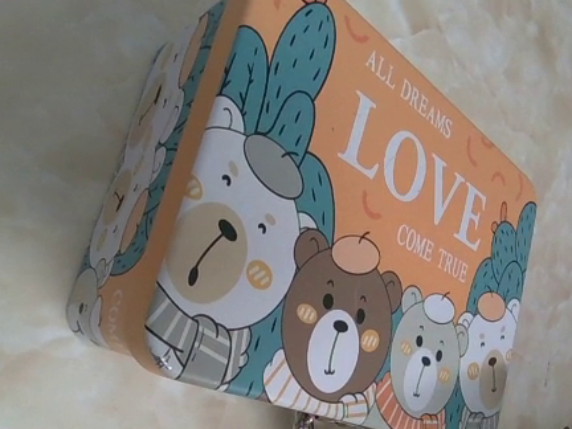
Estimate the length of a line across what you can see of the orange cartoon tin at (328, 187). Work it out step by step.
Actual size ~ 12.7 cm
Opposite edges: (273, 402), (370, 26)
Apparent size = sqrt((370 - 273)**2 + (402 - 26)**2) = 388 px
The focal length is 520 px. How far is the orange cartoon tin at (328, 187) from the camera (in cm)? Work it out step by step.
Distance from the camera = focal length * actual size / apparent size = 520 * 12.7 / 388 = 17.0 cm
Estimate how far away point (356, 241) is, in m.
0.171
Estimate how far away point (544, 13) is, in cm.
40.2
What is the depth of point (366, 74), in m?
0.173
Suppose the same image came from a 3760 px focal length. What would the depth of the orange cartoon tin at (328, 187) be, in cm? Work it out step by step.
Distance from the camera = focal length * actual size / apparent size = 3760 * 12.7 / 388 = 123.1 cm
